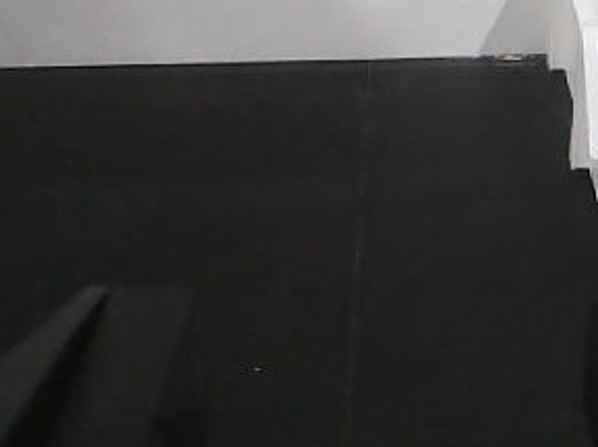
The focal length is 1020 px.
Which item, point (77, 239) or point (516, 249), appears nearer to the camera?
point (516, 249)

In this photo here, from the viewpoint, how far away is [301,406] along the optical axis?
1.732ft

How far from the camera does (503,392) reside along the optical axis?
1.712 ft

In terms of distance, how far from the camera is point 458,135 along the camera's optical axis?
2.317 feet

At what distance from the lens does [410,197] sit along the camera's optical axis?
0.655 m

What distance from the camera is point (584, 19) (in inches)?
23.50

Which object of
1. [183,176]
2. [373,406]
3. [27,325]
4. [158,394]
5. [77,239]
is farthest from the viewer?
[183,176]

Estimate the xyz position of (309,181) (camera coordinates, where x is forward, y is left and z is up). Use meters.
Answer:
(0.680, -0.007, 0.028)

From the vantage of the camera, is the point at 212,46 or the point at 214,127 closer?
the point at 214,127

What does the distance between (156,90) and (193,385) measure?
0.699 m

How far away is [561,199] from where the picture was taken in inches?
25.08

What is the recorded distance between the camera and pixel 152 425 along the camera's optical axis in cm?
9.4

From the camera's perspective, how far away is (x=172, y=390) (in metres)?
0.102

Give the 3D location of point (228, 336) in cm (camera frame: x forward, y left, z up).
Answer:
(57.2, 3.7, -6.0)

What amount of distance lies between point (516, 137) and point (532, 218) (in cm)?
9.0

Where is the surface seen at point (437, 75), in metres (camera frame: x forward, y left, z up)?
(0.776, -0.106, 0.113)

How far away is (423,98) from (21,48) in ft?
1.060

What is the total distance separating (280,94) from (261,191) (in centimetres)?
12.3

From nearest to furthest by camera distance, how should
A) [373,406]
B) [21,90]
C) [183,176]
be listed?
[373,406]
[183,176]
[21,90]

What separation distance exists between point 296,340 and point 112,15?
358 millimetres

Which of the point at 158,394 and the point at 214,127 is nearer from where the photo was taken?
the point at 158,394

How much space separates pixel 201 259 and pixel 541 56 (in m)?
0.332

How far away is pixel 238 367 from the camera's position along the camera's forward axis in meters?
0.553
